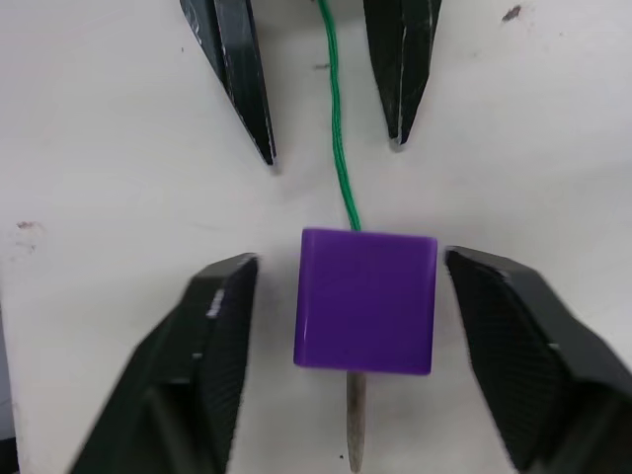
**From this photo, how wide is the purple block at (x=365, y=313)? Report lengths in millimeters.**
31 millimeters

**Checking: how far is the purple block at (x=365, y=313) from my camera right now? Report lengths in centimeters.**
8.7 centimeters

